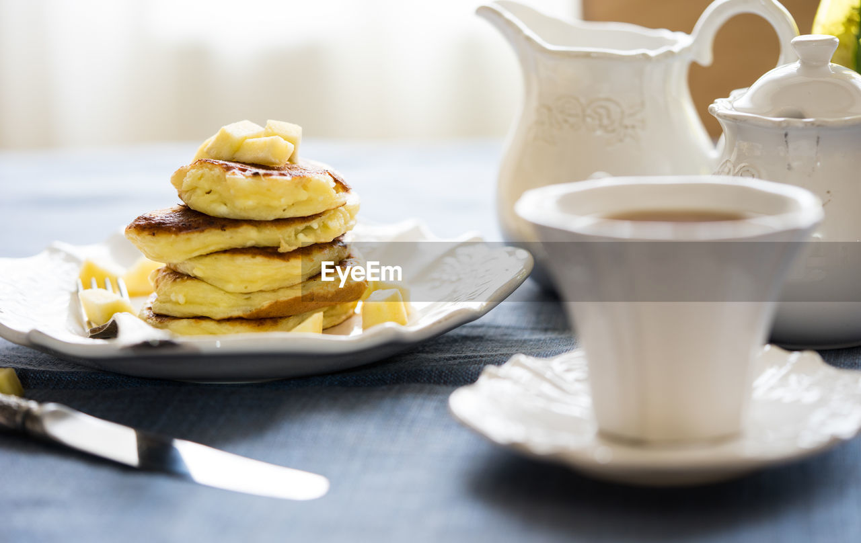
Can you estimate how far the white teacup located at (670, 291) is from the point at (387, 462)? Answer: ~107 millimetres
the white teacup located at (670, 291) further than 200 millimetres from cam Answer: yes
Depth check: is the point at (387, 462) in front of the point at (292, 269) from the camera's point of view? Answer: yes
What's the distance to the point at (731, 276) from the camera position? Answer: ~399 millimetres
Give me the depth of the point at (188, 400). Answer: ~481 millimetres
